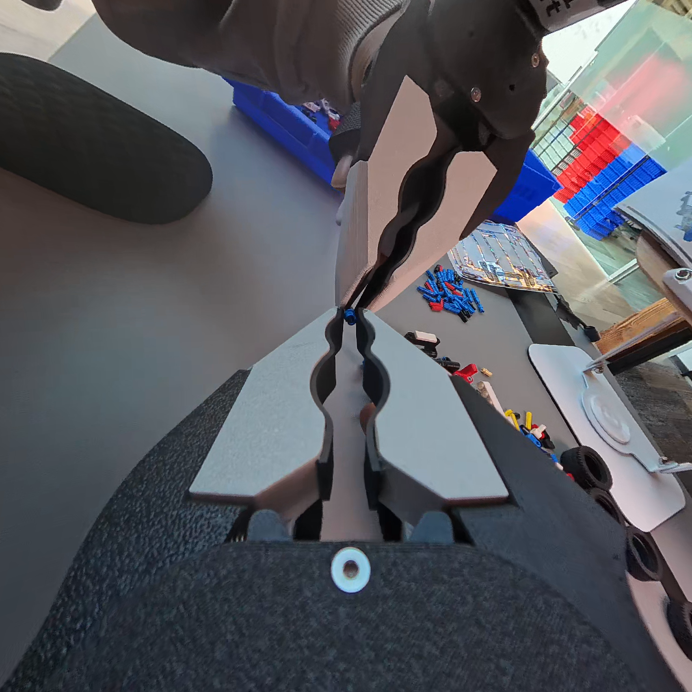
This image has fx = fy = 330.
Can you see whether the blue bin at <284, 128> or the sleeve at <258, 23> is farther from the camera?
blue bin
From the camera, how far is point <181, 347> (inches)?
8.7
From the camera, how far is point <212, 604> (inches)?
1.8
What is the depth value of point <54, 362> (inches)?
7.2
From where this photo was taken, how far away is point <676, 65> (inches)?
128.1
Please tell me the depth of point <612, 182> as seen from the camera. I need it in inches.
153.4
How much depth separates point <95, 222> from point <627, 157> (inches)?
138.8
